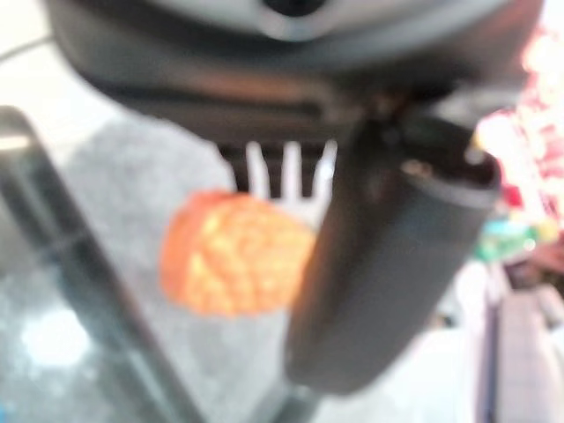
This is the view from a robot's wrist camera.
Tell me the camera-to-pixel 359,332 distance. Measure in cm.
It's roughly 6.5 centimetres from the lens.
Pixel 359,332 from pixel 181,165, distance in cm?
Best guess: 20.8 centimetres.
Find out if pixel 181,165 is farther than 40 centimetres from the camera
Nope
